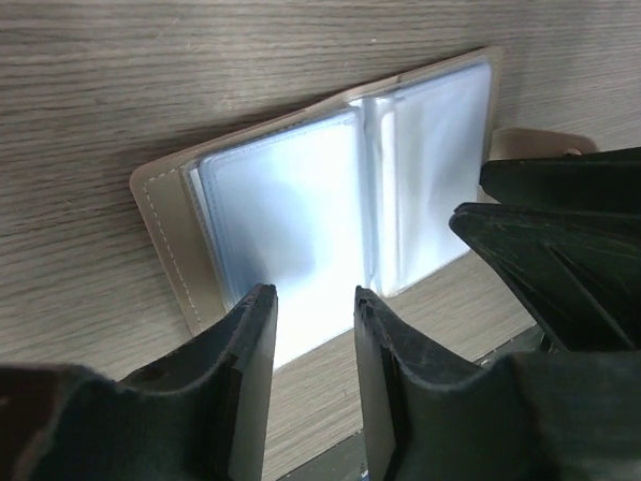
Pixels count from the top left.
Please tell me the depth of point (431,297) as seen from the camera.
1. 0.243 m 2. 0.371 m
1.
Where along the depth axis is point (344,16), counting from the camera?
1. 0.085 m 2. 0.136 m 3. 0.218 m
2.
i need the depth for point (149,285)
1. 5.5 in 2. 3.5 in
1.
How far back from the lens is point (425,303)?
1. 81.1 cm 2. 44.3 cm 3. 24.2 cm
3.
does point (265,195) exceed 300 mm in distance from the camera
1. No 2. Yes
1.
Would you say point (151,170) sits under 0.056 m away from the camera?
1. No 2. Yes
1.
